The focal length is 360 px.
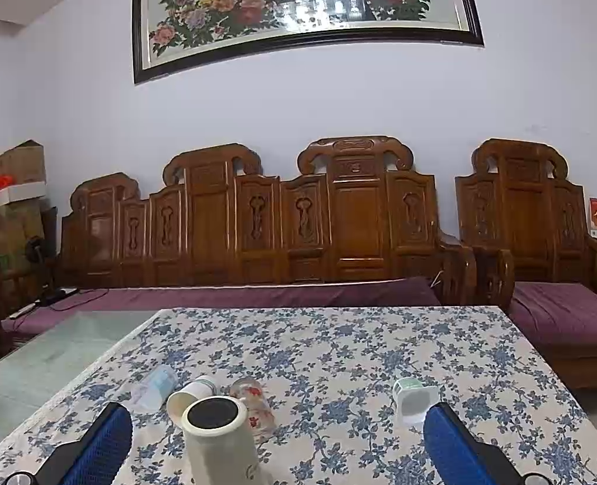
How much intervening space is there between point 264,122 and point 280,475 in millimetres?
1588

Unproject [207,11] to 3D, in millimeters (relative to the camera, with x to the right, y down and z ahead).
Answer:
(-457, -1280, 1626)

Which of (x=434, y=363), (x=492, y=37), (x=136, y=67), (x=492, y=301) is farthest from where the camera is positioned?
(x=136, y=67)

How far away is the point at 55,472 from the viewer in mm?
61

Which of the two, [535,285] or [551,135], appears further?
[551,135]

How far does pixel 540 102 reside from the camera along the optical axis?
1399 mm

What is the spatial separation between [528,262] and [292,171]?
1.180 m

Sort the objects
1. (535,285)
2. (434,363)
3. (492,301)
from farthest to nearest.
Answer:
(535,285) → (492,301) → (434,363)

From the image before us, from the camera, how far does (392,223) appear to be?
5.144 feet

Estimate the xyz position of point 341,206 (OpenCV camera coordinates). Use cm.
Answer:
(19.0, -16.6, 161.7)

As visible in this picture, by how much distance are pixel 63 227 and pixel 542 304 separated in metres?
2.531

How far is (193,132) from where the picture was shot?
176.8cm

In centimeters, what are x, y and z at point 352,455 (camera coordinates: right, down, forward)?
(7.6, 27.7, 41.3)

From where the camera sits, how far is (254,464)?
0.322 m

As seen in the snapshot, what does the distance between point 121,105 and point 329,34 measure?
120.2 cm

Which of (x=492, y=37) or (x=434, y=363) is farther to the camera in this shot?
(x=492, y=37)

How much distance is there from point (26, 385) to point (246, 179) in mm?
1318

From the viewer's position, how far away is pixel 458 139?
1530mm

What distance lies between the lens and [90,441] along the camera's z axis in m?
0.075

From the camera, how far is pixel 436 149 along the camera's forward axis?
61.42 inches

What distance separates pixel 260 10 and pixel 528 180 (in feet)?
5.024

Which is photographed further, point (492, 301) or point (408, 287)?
point (408, 287)

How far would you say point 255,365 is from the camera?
684 millimetres
